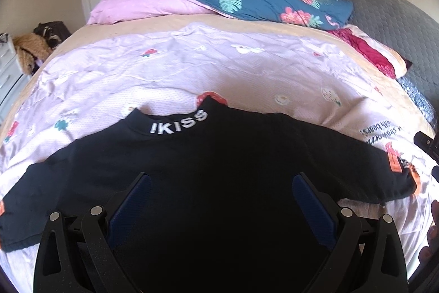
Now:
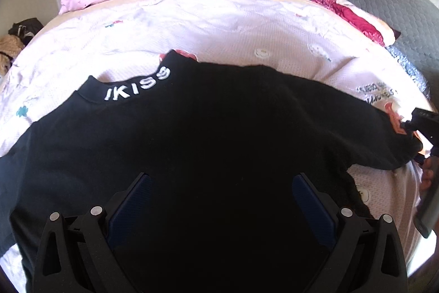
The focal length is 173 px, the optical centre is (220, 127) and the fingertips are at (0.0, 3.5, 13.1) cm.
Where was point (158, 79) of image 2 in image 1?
[196, 120]
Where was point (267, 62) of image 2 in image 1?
[285, 109]
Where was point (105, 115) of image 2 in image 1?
[151, 146]
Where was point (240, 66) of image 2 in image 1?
[262, 113]
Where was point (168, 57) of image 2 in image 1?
[205, 102]
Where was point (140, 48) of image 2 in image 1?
[177, 85]
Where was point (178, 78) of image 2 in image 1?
[214, 121]
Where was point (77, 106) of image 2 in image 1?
[124, 134]
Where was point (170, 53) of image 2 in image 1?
[207, 98]
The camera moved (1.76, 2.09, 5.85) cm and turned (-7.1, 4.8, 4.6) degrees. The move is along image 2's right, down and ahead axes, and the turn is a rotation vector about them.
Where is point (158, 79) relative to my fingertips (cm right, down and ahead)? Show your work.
In image 1: (196, 120)
Lens distortion: too large to triangulate
Depth ~ 20.8 cm
Right of the camera ~ -8.1 cm
Down from the camera ~ -6.2 cm
From the fingertips = (right, down, depth) - fingertips = (-8.1, -6.2, 20.8) - (0.0, 3.5, 13.1) = (-8.1, -9.7, 7.7) cm
Would the fingertips close on that exact spot? no
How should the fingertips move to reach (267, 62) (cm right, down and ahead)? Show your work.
In image 1: (285, 109)
Lens distortion: too large to triangulate
Depth ~ 25.5 cm
Right of the camera ~ 7.5 cm
Down from the camera ~ -10.4 cm
From the fingertips = (right, down, depth) - fingertips = (7.5, -10.4, 25.5) - (0.0, 3.5, 13.1) = (7.5, -13.9, 12.4) cm
Would the fingertips close on that exact spot? no
